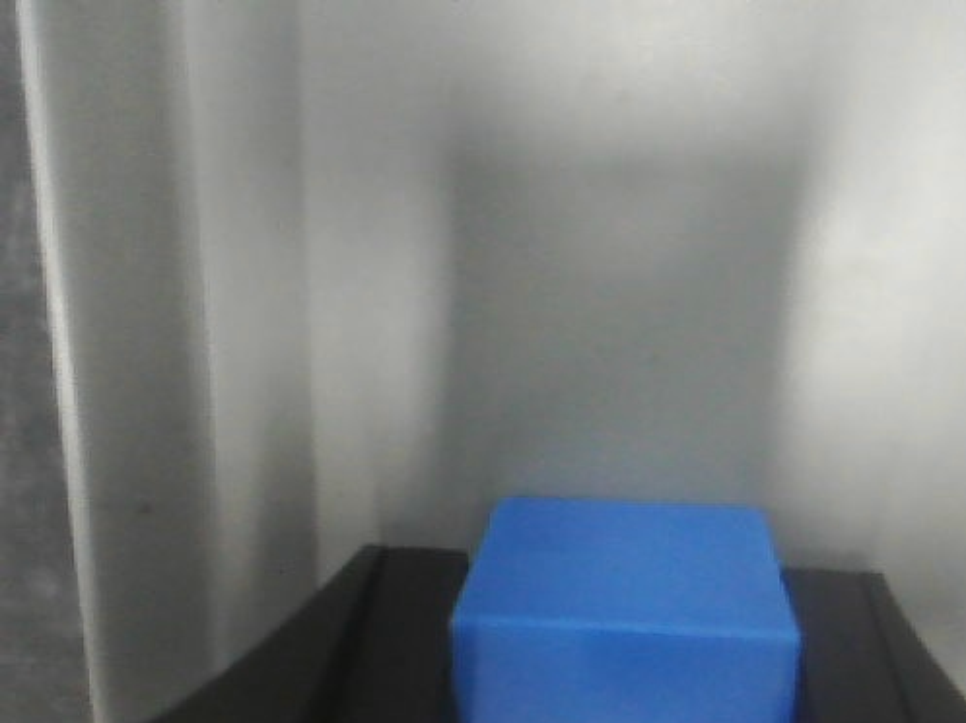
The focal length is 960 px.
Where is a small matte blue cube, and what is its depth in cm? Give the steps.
Location: (628, 636)
Edge pixels: (457, 698), (789, 714)
Span in pixels = √((789 - 457)² + (714 - 698)²) = 332 px
Real span ≈ 3.4 cm
Distance = focal length · real span / span in pixels = 960 · 3.4 / 332 = 9.8 cm
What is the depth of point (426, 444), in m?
0.125
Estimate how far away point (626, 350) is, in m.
0.125
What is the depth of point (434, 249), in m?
0.119
